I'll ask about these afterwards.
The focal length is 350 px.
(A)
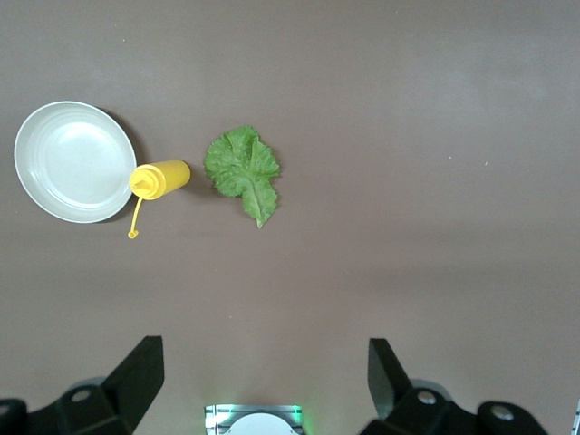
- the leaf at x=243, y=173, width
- ~145 millimetres.
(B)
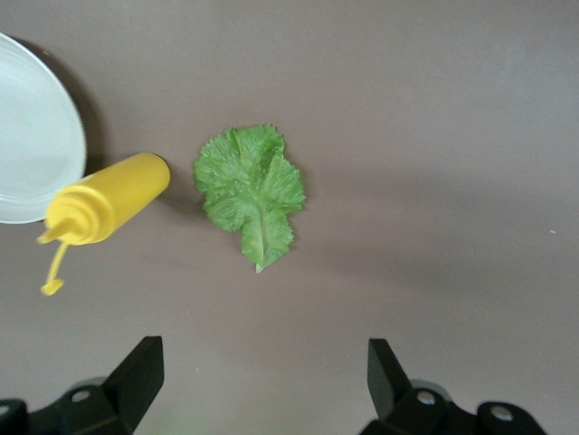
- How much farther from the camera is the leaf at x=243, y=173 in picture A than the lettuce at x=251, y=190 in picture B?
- 206 millimetres.
